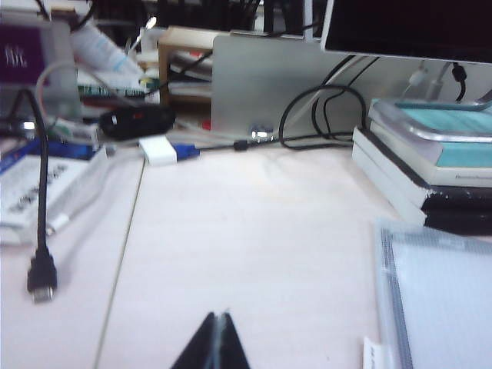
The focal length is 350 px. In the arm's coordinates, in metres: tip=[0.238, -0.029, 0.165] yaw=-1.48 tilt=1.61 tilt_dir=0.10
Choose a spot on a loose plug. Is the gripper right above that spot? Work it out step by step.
Loose plug: pixel (41, 281)
Where the gripper would land: below the picture
Offset right in the picture ≈ -0.148 m
Offset up in the picture ≈ 0.138 m
Picture right, in the arm's axes = (cos(yaw), sin(yaw)) = (cos(-1.48), sin(-1.48)) = (0.091, -0.996)
Picture up, in the arm's axes = (-sin(yaw), cos(yaw)) = (0.996, 0.091)
Move = offset right × picture right + offset up × picture up = -0.148 × (0.091, -0.996) + 0.138 × (0.996, 0.091) = (0.124, 0.160) m
New position = tip + move = (0.238, -0.029) + (0.124, 0.160) = (0.362, 0.131) m
Length of the move = √(0.124² + 0.160²) = 0.202 m
Lined up (within 0.02 m)? 0.202 ≥ 0.02, so no
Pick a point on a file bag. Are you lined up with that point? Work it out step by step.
File bag: pixel (443, 300)
Where the gripper would land: below the picture
Offset right in the picture ≈ 0.186 m
Offset up in the picture ≈ 0.166 m
Picture right, in the arm's axes = (cos(yaw), sin(yaw)) = (cos(-1.48), sin(-1.48)) = (0.091, -0.996)
Picture up, in the arm's axes = (-sin(yaw), cos(yaw)) = (0.996, 0.091)
Move = offset right × picture right + offset up × picture up = 0.186 × (0.091, -0.996) + 0.166 × (0.996, 0.091) = (0.182, -0.170) m
New position = tip + move = (0.238, -0.029) + (0.182, -0.170) = (0.420, -0.199) m
Length of the move = √(0.182² + (-0.170)²) = 0.249 m
Lined up (within 0.02 m)? 0.249 ≥ 0.02, so no
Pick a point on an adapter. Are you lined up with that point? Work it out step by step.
Adapter: pixel (161, 150)
Where the gripper would land: below the picture
Offset right in the picture ≈ -0.116 m
Offset up in the picture ≈ 0.387 m
Picture right, in the arm's axes = (cos(yaw), sin(yaw)) = (cos(-1.48), sin(-1.48)) = (0.091, -0.996)
Picture up, in the arm's axes = (-sin(yaw), cos(yaw)) = (0.996, 0.091)
Move = offset right × picture right + offset up × picture up = -0.116 × (0.091, -0.996) + 0.387 × (0.996, 0.091) = (0.375, 0.151) m
New position = tip + move = (0.238, -0.029) + (0.375, 0.151) = (0.613, 0.122) m
Length of the move = √(0.375² + 0.151²) = 0.404 m
Lined up (within 0.02 m)? 0.404 ≥ 0.02, so no
